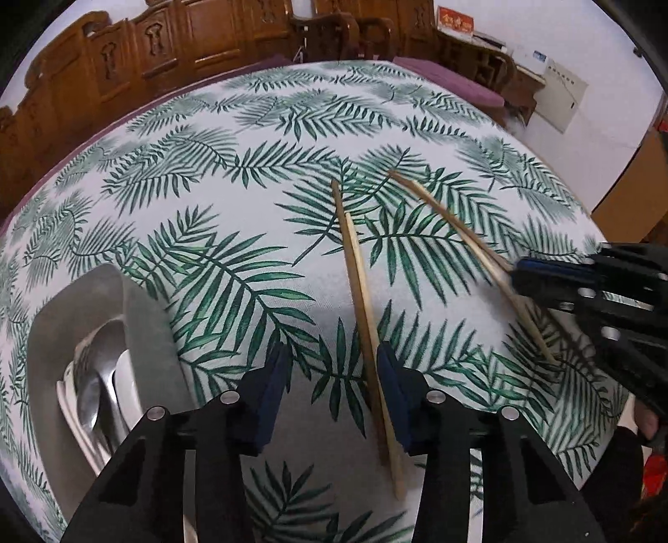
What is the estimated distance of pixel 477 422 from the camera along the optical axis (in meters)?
0.07

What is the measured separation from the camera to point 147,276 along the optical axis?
0.16m

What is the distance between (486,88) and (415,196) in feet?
3.65

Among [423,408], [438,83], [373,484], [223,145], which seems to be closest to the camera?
[423,408]

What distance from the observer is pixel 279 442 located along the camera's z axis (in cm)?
11.8

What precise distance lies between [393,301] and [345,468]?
0.10 m

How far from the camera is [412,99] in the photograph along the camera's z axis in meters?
0.33

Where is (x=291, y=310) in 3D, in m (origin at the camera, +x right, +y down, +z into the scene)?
(-0.026, 0.016, 0.154)

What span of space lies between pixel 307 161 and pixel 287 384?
0.19 metres

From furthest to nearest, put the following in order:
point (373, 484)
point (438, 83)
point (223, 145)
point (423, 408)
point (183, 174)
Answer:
1. point (438, 83)
2. point (223, 145)
3. point (183, 174)
4. point (373, 484)
5. point (423, 408)

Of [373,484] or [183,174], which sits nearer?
[373,484]

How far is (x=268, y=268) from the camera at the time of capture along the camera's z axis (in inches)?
6.59

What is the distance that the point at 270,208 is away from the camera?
0.19 metres

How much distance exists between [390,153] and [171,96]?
3.238 feet

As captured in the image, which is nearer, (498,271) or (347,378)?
(347,378)

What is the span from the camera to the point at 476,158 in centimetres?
24.9

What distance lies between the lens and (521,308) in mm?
158

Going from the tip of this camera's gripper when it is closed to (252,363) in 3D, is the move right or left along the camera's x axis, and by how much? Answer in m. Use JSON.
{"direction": "left", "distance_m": 0.046}

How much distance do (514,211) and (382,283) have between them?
179 mm

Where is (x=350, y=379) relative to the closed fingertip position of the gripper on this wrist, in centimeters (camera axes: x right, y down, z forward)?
(1.0, 1.9, 0.6)

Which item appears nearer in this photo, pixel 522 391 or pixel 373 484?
pixel 373 484

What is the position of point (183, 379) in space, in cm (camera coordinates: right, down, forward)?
(-9.0, 5.7, 12.7)

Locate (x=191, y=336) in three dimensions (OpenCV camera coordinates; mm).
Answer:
(-90, 33, 143)

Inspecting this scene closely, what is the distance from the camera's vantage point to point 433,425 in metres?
0.07

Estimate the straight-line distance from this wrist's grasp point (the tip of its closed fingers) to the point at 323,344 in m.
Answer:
0.02

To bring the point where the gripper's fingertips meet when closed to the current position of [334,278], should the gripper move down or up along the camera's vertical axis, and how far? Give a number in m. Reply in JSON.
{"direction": "up", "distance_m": 0.038}

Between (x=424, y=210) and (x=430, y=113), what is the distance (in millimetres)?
228
